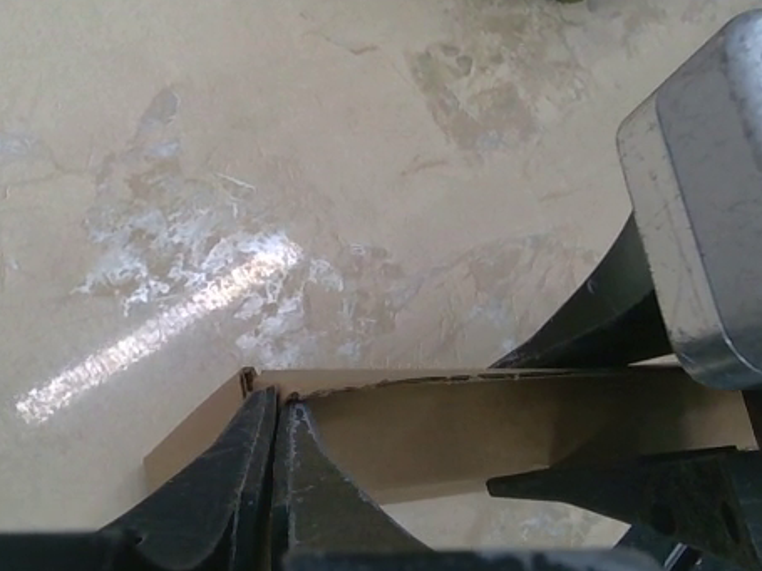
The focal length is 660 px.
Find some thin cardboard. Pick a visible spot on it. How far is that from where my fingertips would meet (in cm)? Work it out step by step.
Where the fingertips would meet: pixel (277, 409), depth: about 14.8 cm
Thin cardboard: pixel (416, 434), depth: about 17.7 cm
Ahead = object depth - fingertip depth = 17.7 - 14.8 = 2.9 cm
Right of the fingertips: about 3.6 cm
Down from the fingertips: about 1.1 cm
Straight-line distance = sqrt(ahead^2 + right^2 + down^2) = sqrt(2.9^2 + 3.6^2 + 1.1^2) = 4.8 cm
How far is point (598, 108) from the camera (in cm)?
44.5
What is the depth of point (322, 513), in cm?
8.2
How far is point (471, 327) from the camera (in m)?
0.36
